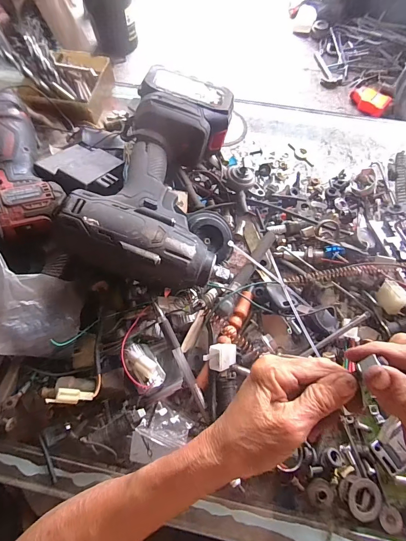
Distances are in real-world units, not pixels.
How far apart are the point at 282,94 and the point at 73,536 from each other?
2317mm

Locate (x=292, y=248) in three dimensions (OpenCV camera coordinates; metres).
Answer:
(0.108, -0.026, 0.394)

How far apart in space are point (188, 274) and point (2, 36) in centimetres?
199.7

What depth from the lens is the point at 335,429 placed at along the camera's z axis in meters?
0.32

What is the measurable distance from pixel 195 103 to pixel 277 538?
0.46 meters

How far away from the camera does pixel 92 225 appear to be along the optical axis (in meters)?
0.29

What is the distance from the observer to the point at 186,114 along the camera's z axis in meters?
0.37

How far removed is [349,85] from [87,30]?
1.69 meters

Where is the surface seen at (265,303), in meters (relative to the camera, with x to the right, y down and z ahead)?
(0.071, 0.037, 0.370)

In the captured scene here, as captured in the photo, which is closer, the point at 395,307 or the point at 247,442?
the point at 247,442

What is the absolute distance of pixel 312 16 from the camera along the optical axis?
2.23 meters

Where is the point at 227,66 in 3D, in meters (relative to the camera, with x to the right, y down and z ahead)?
(0.165, -1.356, 2.165)

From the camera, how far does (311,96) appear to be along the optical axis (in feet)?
6.60

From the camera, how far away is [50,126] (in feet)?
1.50

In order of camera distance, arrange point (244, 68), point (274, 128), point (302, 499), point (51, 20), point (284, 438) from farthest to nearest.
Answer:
1. point (244, 68)
2. point (51, 20)
3. point (274, 128)
4. point (302, 499)
5. point (284, 438)

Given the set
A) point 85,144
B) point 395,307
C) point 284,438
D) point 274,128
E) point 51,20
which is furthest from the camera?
point 51,20

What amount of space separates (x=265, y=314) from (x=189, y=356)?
0.09m

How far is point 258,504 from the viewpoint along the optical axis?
302 mm

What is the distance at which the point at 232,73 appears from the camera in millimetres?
2132

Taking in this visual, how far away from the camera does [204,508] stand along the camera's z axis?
0.30 metres

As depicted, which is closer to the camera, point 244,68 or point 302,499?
point 302,499

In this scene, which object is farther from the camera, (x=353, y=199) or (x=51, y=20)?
(x=51, y=20)

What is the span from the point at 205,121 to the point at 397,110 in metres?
2.01
